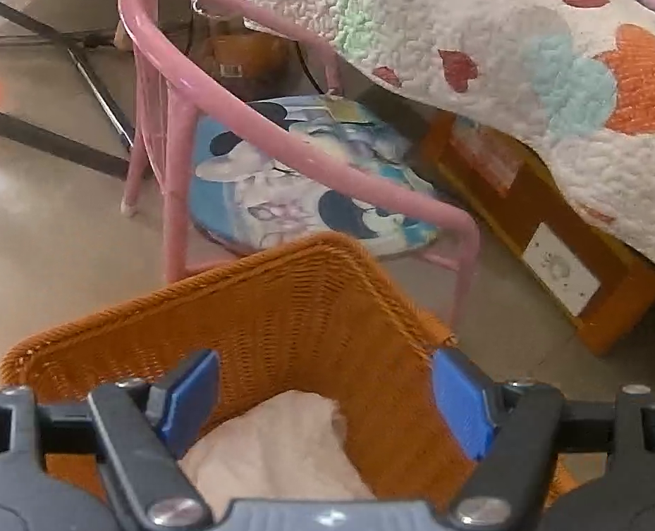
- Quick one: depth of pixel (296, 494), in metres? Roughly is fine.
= 0.41
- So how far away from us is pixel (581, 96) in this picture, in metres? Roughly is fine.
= 0.37
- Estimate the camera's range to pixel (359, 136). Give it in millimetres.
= 564
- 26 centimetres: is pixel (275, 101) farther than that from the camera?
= Yes
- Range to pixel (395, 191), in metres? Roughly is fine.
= 0.35
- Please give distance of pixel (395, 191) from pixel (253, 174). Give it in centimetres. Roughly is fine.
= 19
